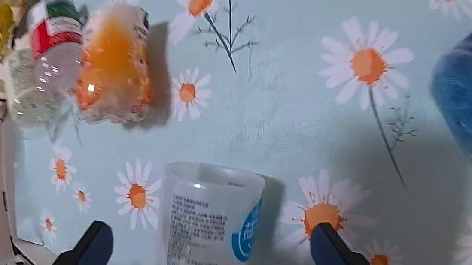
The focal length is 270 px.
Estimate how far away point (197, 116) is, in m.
0.19
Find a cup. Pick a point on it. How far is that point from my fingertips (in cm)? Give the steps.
Where the fingertips would meet: at (211, 226), depth ≈ 12.9 cm
Cup: at (209, 205), depth ≈ 12.8 cm
Ahead = object depth − fingertip depth = 12.8 − 12.9 = -0.1 cm
Right of the fingertips ≈ -0.1 cm
Down from the fingertips ≈ -1.1 cm
Straight-line distance = √(ahead² + right² + down²) = √((-0.1)² + (-0.1)² + (-1.1)²) = 1.1 cm
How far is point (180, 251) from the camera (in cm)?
13.5
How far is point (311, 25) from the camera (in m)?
0.15
